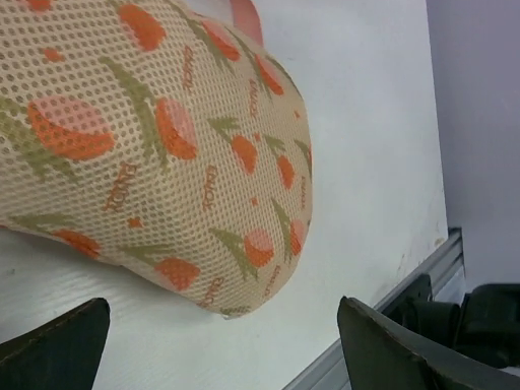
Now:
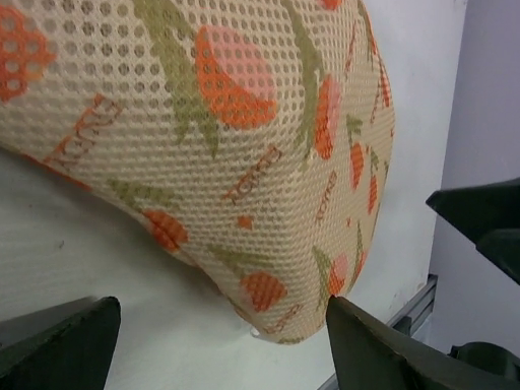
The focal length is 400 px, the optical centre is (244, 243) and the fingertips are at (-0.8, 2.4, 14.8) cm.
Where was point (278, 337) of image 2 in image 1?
[216, 309]
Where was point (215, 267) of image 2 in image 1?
[129, 262]
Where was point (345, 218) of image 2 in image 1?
[248, 199]
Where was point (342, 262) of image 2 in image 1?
[261, 236]
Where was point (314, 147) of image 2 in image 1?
[170, 154]
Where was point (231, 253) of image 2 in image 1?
[136, 248]
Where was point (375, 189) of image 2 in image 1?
[289, 167]
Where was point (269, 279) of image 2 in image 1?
[179, 262]
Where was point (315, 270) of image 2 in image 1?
[221, 247]
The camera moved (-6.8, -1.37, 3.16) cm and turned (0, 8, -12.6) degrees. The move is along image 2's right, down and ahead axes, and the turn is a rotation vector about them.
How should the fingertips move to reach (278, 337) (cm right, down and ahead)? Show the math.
Match in image 1: (216, 309)
Lens distortion: small
Corrected for the turn = (216, 309) rotated by (0, -8, 12.6) degrees = (145, 296)
Shift in x = 145 - 278 = -133 px
Pixels from centre = 145 - 244 = -99 px
Depth = (focal length * move right - pixels from centre * move ahead) / shift = (400 * (-6.8) - (-99) * 3.16) / (-133) = (-2720 - (-312.84)) / (-133) = -2407.16 / (-133) = 18.1 cm
Right of the camera = (x - centre x) * depth / focal length = (278 - 244) * 18.1 / 400 = 1.5 cm
Down from the camera = (y - centre y) * depth / focal length = (337 - 243) * 18.1 / 400 = 4.3 cm
From the fingertips = (right, down, depth) - fingertips = (1.5, 4.3, 18.1) - (-0.8, 2.4, 14.8) = (2.3, 1.9, 3.3) cm
If I closed now, would that point be between the fingertips? no
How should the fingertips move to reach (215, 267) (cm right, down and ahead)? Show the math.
Match in image 1: (129, 262)
Lens distortion: small
Corrected for the turn = (129, 262) rotated by (0, -8, 12.6) degrees = (65, 230)
Shift in x = 65 - 215 = -150 px
Pixels from centre = 65 - 244 = -179 px
Depth = (focal length * move right - pixels from centre * move ahead) / shift = (400 * (-6.8) - (-179) * 3.16) / (-150) = (-2720 - (-565.64)) / (-150) = -2154.36 / (-150) = 14.4 cm
Right of the camera = (x - centre x) * depth / focal length = (215 - 244) * 14.4 / 400 = -1.0 cm
Down from the camera = (y - centre y) * depth / focal length = (267 - 243) * 14.4 / 400 = 0.9 cm
From the fingertips = (right, down, depth) - fingertips = (-1.0, 0.9, 14.4) - (-0.8, 2.4, 14.8) = (-0.2, -1.5, -0.4) cm
If I closed now, would that point be between the fingertips? maybe
